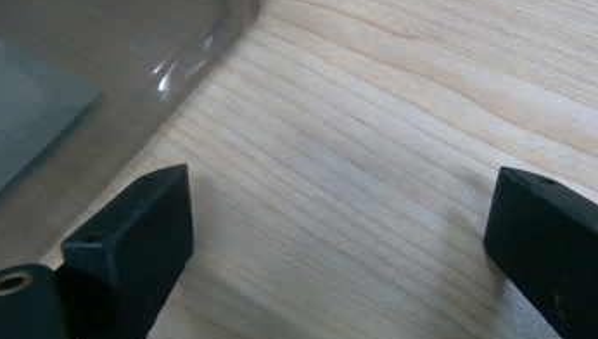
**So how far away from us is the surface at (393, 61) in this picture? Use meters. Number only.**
0.131

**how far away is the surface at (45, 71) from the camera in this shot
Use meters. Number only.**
0.130

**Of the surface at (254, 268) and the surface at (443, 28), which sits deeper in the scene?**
surface at (443, 28)

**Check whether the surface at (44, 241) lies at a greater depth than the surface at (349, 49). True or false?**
false

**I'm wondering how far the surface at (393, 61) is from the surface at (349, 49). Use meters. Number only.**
0.016

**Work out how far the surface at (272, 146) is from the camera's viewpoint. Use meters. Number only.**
0.115

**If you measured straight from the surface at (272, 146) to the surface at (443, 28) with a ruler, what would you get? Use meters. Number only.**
0.080

